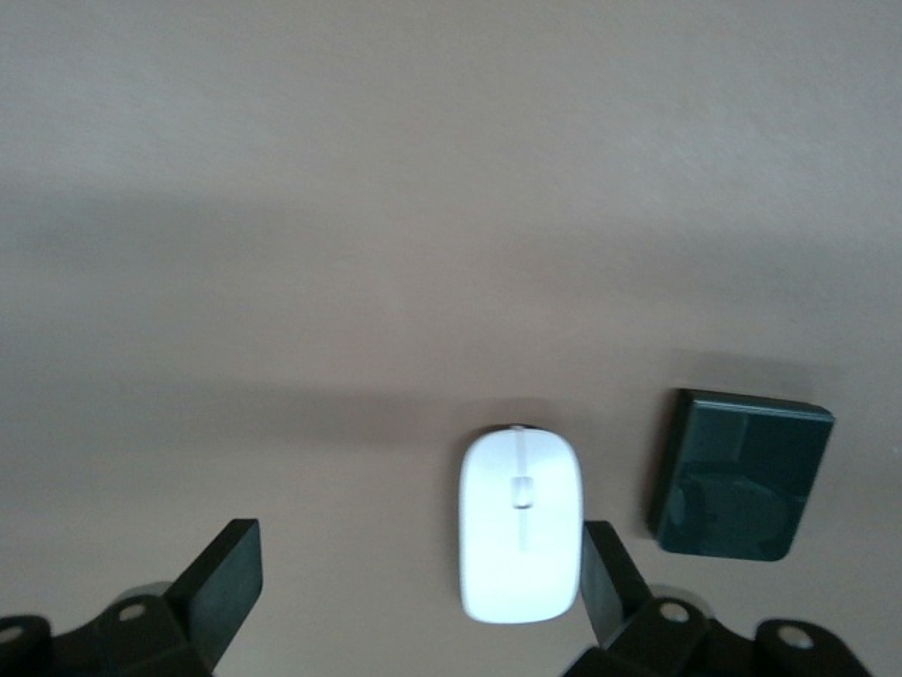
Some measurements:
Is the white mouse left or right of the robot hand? right
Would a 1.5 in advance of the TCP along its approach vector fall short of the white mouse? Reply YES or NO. YES
